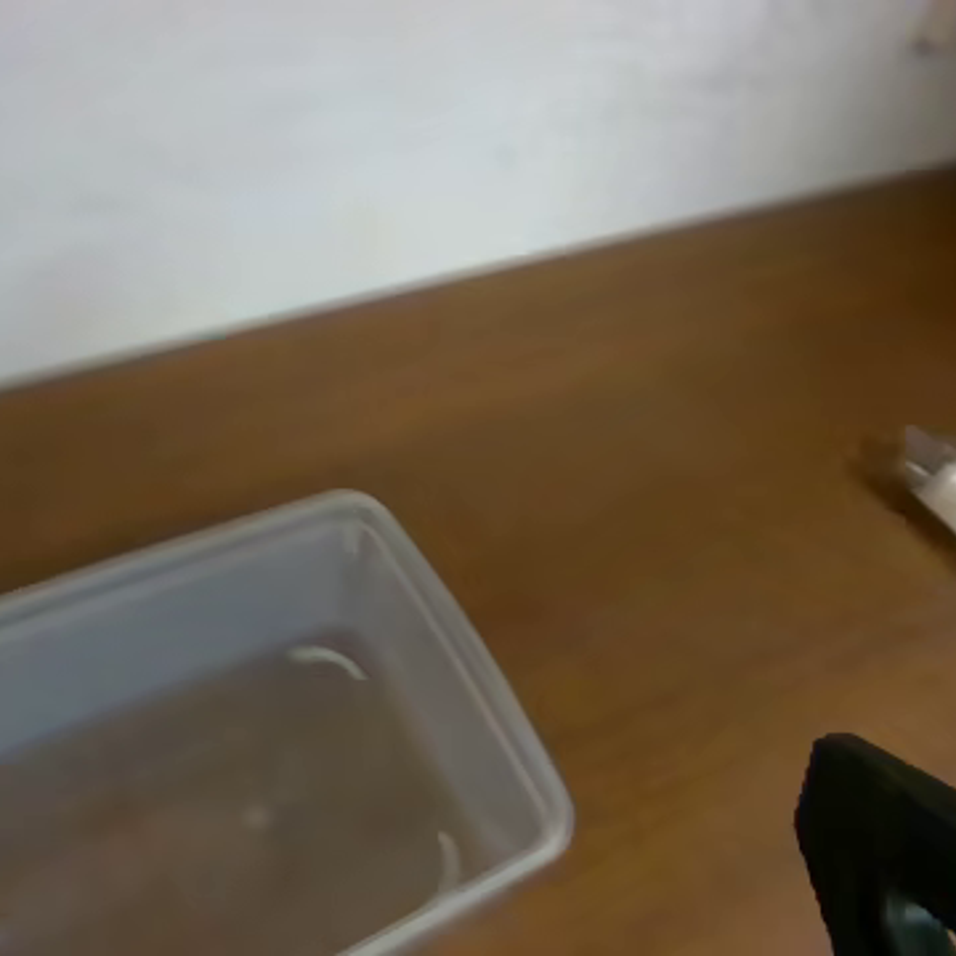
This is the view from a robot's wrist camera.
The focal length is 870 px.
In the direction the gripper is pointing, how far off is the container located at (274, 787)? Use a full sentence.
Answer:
The gripper's remaining advance to be level with the container located at (274, 787) is 23.7 centimetres.
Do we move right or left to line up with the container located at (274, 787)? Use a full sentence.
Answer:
Compared with the jaws, the container located at (274, 787) is off to the left.
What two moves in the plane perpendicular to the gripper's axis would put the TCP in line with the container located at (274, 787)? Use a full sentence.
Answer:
Aligning the claw with the container located at (274, 787) in gripper coordinates takes 5.9 centimetres left and 24.4 centimetres down.
